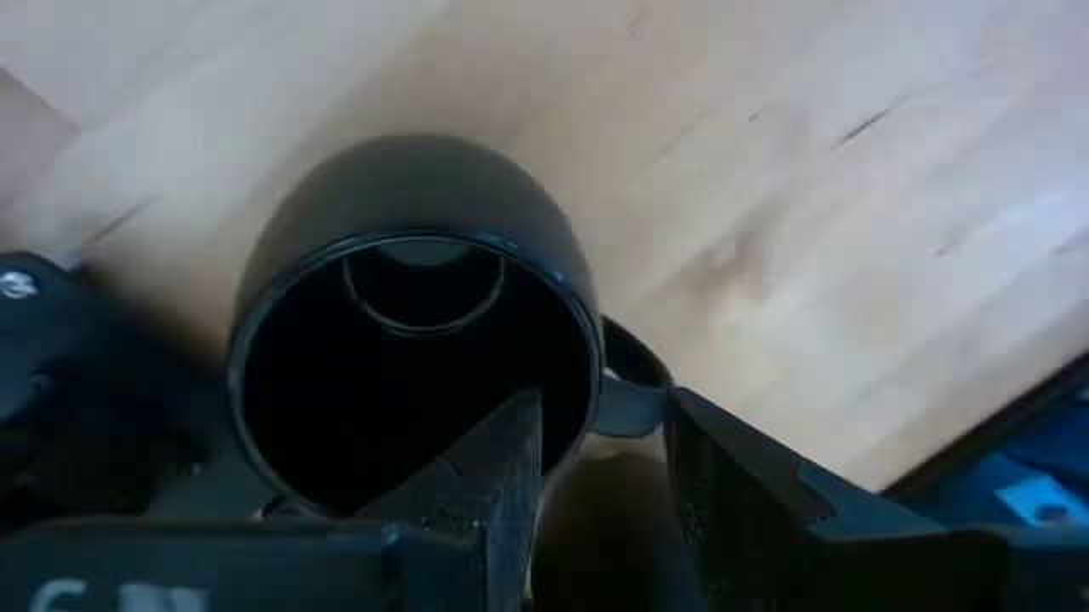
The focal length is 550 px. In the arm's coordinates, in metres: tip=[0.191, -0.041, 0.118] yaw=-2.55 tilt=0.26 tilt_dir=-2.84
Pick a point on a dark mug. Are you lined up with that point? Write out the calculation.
Dark mug: at (417, 305)
Going straight down, the gripper lands at: (498, 235)
Offset right in the image: about -0.034 m
Offset up in the image: about -0.023 m
Image right, in the arm's axes = (cos(yaw), sin(yaw)) = (cos(-2.55), sin(-2.55)) = (-0.830, -0.558)
Image up, in the arm's axes = (-sin(yaw), cos(yaw)) = (0.558, -0.830)
Move = offset right * image right + offset up * image up = -0.034 * (-0.830, -0.558) + (-0.023) * (0.558, -0.830) = (0.015, 0.038) m
Goal = tip + move = (0.191, -0.041) + (0.015, 0.038) = (0.206, -0.003) m
Distance to move = sqrt(0.015^2 + 0.038^2) = 0.041 m
Lined up (within 0.02 m)? 0.041 >= 0.02, so no
